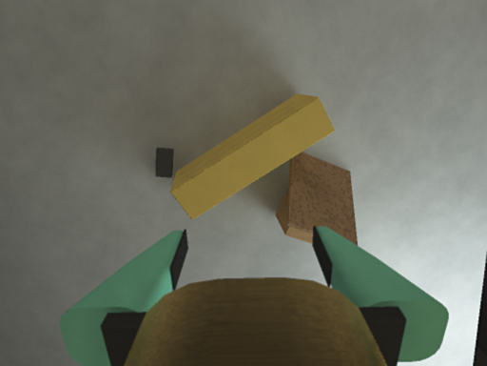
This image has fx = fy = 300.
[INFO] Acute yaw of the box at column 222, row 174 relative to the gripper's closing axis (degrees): 30
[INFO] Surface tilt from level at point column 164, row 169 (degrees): 0
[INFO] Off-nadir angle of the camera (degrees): 20
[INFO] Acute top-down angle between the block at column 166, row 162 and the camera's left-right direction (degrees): 84
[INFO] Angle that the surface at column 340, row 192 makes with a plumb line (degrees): 37
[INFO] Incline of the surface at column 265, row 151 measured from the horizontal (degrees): 0
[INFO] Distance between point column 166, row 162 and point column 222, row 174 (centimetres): 10
